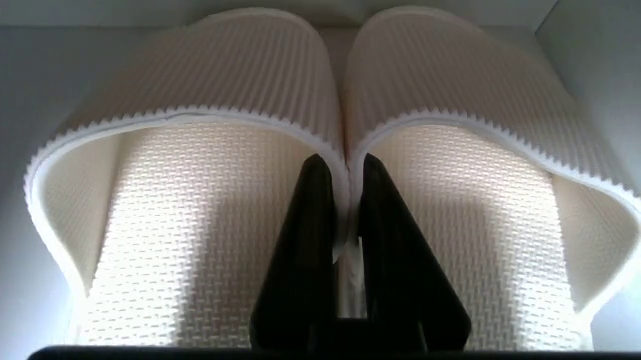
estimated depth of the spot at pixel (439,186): 15.5 cm
